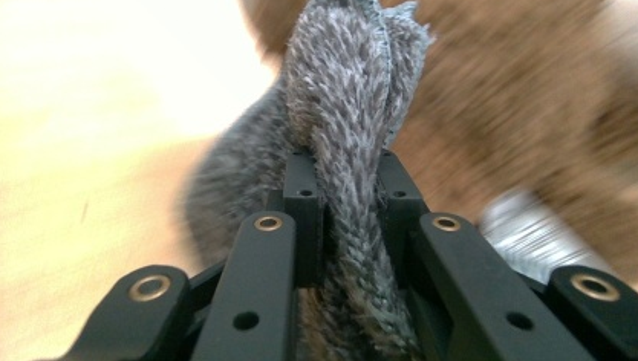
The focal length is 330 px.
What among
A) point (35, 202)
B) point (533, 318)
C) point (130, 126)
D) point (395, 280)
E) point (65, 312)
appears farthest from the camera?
point (130, 126)

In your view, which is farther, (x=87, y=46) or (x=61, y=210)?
(x=87, y=46)

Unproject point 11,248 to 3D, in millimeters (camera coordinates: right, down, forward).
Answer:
(-152, 34, 162)

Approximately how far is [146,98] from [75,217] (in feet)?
0.341

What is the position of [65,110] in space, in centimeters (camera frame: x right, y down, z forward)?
(-17.4, -4.8, 22.5)

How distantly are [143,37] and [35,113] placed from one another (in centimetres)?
11.4

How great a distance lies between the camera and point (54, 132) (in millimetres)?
212

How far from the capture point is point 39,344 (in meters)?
0.139

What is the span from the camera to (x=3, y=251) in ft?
0.528

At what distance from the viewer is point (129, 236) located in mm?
173

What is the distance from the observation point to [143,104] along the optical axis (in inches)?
9.37

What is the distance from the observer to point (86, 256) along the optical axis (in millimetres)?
164

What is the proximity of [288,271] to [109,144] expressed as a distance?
20.3 cm

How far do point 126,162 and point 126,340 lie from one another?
183mm

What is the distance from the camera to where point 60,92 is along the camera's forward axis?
0.236 m

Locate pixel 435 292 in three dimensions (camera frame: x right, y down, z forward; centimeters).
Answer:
(2.4, 2.3, 6.9)

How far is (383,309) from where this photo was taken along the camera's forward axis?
7.4cm

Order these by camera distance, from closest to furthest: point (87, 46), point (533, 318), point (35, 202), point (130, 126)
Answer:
point (533, 318) < point (35, 202) < point (130, 126) < point (87, 46)

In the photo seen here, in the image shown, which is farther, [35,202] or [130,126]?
[130,126]

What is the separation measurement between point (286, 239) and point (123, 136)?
0.642ft

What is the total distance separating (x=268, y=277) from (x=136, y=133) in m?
0.203

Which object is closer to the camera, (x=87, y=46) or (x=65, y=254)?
(x=65, y=254)

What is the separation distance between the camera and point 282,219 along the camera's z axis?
0.076 m
